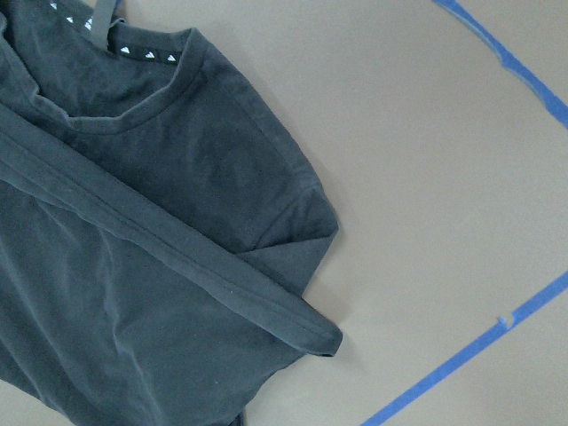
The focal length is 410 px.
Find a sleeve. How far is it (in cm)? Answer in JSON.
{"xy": [290, 248], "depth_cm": 31.6}
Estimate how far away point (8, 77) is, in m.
0.342
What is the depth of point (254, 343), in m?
0.320
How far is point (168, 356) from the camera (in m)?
0.327
